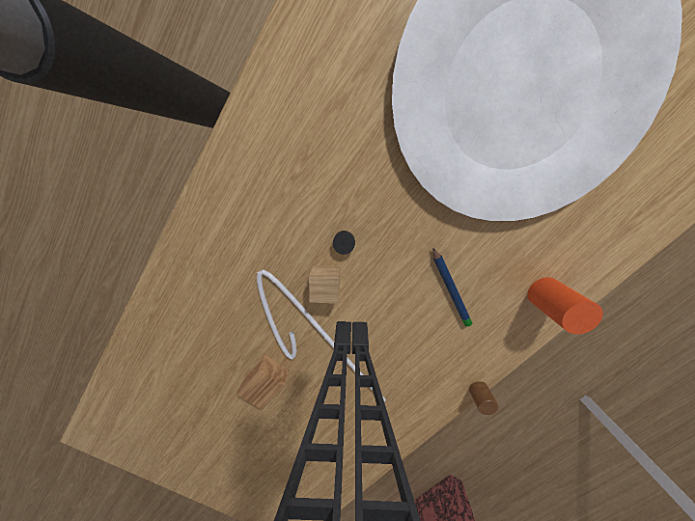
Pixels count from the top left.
I'd like to know the distance between the pen at 452,288 and the cap at 344,242. Answer in inches. A rough figure will do. Just the number. -> 6
The cap at 344,242 and the block at 263,382: which is further from the camera? -> block
What distance separates the cube at 324,284 from the camera? Answer in inches. A rough figure will do. Just the number. -> 12
